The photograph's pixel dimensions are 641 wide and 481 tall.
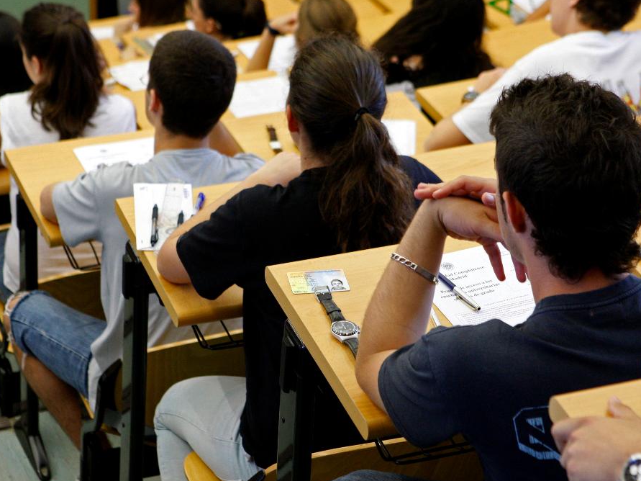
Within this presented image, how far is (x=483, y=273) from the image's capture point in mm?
1840

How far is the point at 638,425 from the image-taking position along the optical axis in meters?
1.15

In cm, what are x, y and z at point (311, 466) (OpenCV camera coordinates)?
(-2, 38, 177)

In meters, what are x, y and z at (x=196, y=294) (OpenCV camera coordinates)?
(-0.24, 0.10, 1.97)

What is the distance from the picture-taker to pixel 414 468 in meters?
1.92

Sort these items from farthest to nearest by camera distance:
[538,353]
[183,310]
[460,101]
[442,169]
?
[460,101] > [442,169] > [183,310] > [538,353]

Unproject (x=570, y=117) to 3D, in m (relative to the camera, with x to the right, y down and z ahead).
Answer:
(0.32, -0.16, 1.34)

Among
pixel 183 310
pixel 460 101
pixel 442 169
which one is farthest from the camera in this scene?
pixel 460 101

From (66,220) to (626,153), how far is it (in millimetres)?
1378

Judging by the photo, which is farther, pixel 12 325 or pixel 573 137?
pixel 12 325

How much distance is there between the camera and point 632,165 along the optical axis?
1328 millimetres

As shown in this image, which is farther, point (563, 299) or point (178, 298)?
point (178, 298)

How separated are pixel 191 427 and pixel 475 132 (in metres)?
1.17

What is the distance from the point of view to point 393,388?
1.42 m

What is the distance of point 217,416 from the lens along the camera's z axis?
2083 mm

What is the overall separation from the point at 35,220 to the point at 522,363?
4.95 feet

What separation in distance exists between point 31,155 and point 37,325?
16.8 inches

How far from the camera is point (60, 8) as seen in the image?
292 cm

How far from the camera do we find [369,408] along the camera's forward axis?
1.52 meters

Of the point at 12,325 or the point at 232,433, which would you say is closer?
the point at 232,433

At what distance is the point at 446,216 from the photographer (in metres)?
1.58

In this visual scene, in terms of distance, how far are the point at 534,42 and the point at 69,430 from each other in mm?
2238

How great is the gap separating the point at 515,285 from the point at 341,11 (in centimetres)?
204
